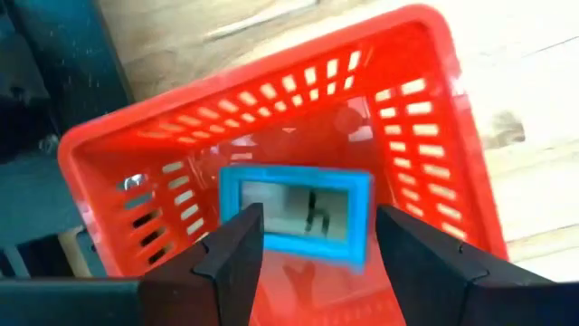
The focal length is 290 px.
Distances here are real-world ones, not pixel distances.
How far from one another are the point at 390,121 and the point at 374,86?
0.050 feet

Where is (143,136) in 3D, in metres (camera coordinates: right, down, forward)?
(-0.049, -0.010, 0.097)

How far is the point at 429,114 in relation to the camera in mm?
87

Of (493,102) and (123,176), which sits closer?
(123,176)

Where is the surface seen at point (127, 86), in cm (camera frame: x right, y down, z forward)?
(-6.5, -3.1, 11.6)

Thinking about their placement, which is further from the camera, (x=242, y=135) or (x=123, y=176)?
(x=242, y=135)

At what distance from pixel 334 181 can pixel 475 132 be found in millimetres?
46

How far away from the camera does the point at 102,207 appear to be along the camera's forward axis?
0.297 ft

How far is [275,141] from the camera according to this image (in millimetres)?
136

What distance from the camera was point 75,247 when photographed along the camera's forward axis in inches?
6.09

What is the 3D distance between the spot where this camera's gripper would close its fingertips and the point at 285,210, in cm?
1.3

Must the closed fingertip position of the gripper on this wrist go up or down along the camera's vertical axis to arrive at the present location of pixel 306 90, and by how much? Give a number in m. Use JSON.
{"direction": "up", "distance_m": 0.046}

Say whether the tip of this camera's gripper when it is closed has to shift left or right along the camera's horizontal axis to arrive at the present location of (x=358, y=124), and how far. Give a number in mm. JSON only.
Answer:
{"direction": "right", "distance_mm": 20}

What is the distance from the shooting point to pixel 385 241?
92mm

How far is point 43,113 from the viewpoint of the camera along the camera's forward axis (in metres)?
0.113

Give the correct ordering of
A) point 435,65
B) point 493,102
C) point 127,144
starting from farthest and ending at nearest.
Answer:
point 493,102
point 127,144
point 435,65

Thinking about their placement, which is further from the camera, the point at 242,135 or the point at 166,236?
the point at 242,135

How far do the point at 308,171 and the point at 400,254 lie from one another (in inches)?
1.66

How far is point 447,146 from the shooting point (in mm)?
84

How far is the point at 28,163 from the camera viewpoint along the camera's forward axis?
0.121 m

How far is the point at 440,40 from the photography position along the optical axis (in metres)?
0.071

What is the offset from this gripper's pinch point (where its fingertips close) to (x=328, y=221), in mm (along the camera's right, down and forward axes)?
(4, 2, 2)

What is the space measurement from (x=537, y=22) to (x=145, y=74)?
6.70 inches

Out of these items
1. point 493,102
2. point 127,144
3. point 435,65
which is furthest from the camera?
point 493,102

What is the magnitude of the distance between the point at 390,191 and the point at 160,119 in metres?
0.100

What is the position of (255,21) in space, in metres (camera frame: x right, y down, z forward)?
(-0.016, -0.062, 0.127)
